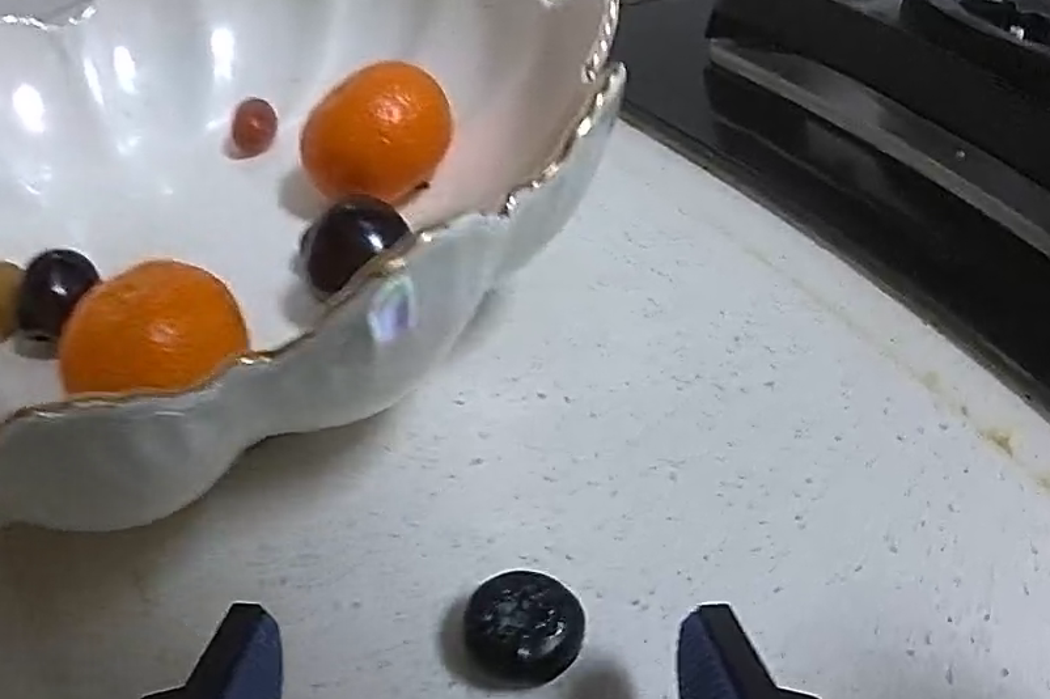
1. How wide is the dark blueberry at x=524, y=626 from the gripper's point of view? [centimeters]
Somewhere near 2.2 centimeters.
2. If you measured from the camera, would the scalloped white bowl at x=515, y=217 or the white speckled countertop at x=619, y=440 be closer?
Going with the scalloped white bowl.
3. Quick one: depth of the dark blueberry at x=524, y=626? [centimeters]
It's 13.9 centimeters away.
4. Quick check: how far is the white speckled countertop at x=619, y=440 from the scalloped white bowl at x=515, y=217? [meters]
About 0.062 meters apart.
